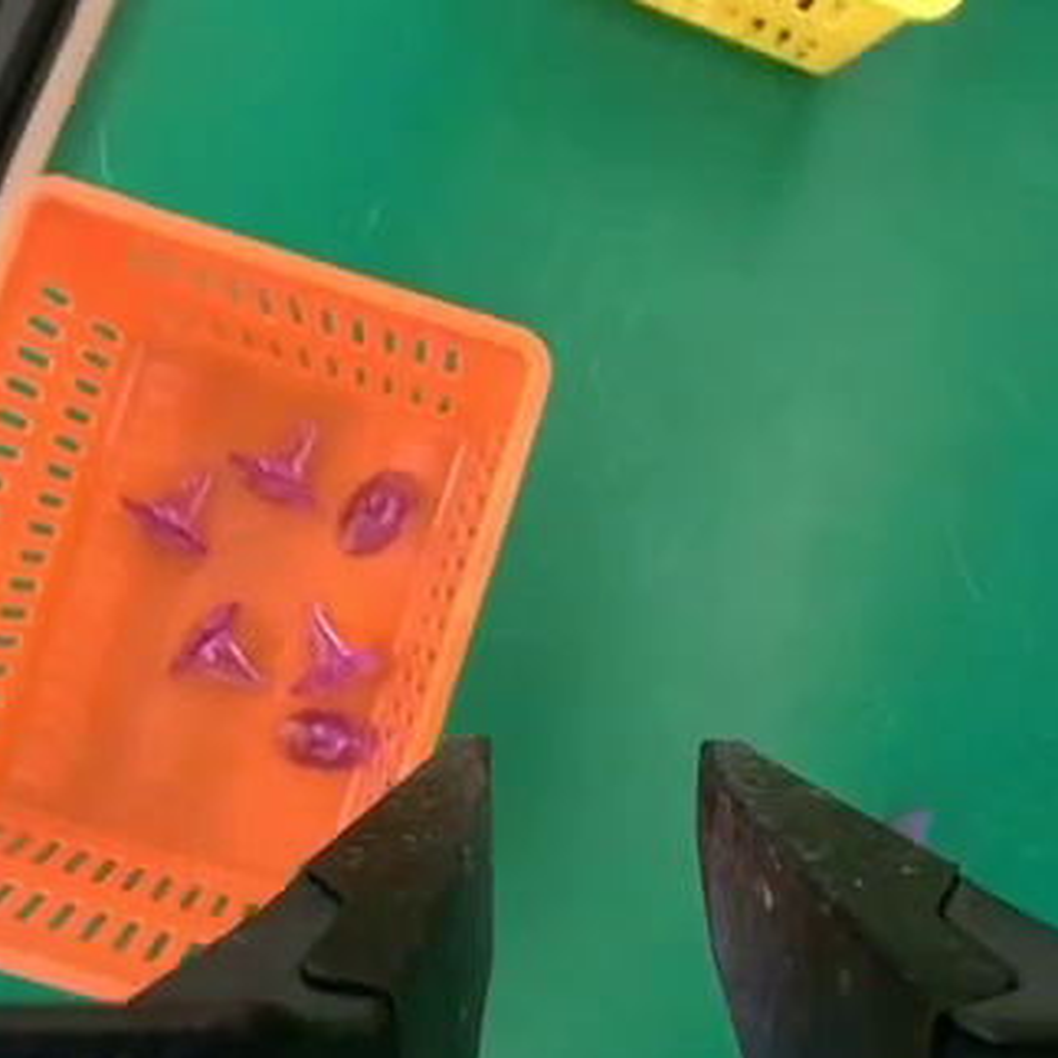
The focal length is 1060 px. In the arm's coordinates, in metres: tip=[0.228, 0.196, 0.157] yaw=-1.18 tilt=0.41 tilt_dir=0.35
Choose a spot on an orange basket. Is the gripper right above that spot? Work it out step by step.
Orange basket: pixel (37, 709)
Where the gripper would land: (535, 713)
Error right in the picture ≈ -0.122 m
Error up in the picture ≈ 0.003 m
Picture right, in the arm's axes = (cos(yaw), sin(yaw)) = (cos(-1.18), sin(-1.18)) = (0.381, -0.925)
Picture up, in the arm's axes = (-sin(yaw), cos(yaw)) = (0.925, 0.381)
Move = error right × picture right + error up × picture up = -0.122 × (0.381, -0.925) + 0.003 × (0.925, 0.381) = (-0.044, 0.114) m
Target = tip + move = (0.228, 0.196) + (-0.044, 0.114) = (0.184, 0.310) m
Distance to move = √((-0.044)² + 0.114²) = 0.122 m
Lined up (within 0.02 m)? 0.122 ≥ 0.02, so no
